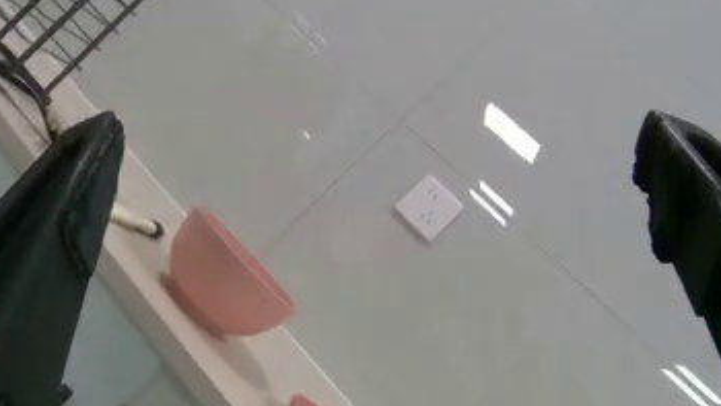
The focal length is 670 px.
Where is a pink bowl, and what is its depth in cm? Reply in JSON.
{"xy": [227, 293], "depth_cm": 60.1}
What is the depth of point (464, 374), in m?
1.05
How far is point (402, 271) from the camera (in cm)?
111.8
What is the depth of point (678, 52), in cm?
114.4
